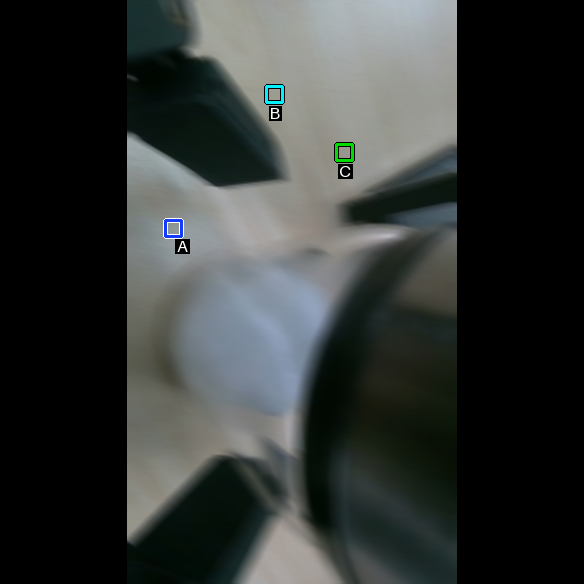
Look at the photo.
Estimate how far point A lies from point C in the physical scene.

6.2 cm.

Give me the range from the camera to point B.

8.6 cm.

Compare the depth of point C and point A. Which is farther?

Point C.

